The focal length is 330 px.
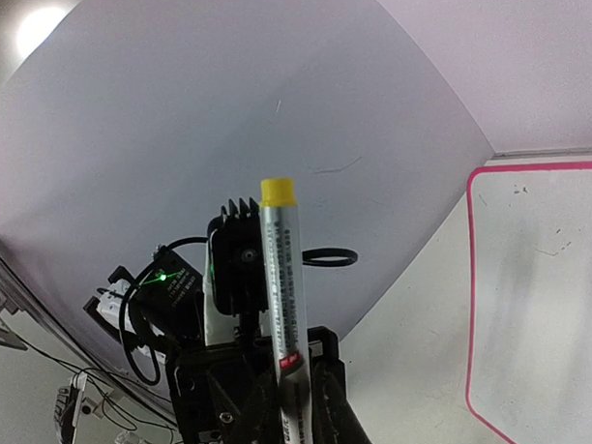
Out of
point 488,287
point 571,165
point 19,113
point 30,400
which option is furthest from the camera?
point 30,400

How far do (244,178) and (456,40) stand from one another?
1.841ft

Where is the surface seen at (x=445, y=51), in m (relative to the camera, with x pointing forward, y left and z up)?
(0.663, -0.353, 0.400)

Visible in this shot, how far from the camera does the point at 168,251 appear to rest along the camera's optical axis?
23.9cm

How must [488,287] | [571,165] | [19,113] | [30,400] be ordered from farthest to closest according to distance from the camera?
[30,400] > [19,113] > [488,287] > [571,165]

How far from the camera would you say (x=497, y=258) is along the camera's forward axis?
0.28 m

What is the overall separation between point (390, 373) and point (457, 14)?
717mm

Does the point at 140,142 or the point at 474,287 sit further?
the point at 140,142

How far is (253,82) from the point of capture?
0.64 meters

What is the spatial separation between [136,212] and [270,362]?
0.55 meters

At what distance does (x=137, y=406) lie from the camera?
2.205ft

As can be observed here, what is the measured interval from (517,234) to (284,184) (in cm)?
25.6

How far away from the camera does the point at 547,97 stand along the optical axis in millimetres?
517

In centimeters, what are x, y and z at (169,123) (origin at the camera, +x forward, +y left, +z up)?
(61.4, 25.2, 19.7)

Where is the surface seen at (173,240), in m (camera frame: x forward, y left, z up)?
(0.640, 0.246, -0.037)

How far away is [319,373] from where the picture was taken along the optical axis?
0.09 m

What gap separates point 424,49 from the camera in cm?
71.6

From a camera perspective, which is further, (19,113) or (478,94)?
(478,94)

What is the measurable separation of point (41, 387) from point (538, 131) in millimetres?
1459

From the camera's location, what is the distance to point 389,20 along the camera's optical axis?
2.292 ft

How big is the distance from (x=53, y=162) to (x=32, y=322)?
44.2 cm

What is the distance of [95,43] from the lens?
1.814ft

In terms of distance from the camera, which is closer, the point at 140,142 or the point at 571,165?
the point at 571,165
